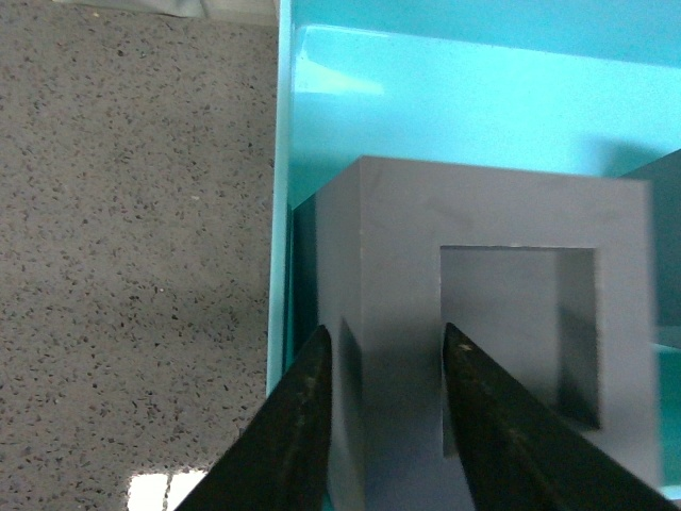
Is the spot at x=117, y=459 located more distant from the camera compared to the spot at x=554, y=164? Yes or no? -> No.
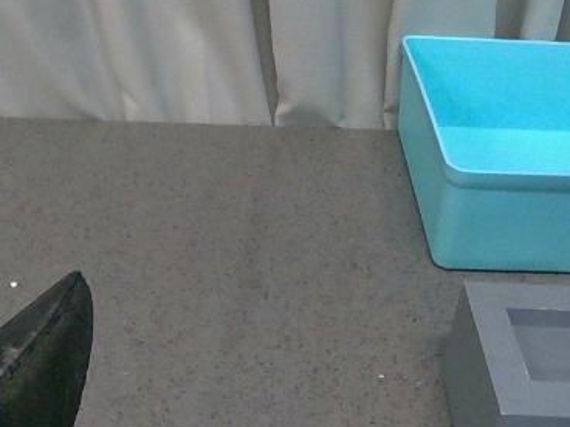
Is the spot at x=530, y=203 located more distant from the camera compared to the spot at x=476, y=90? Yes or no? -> No.
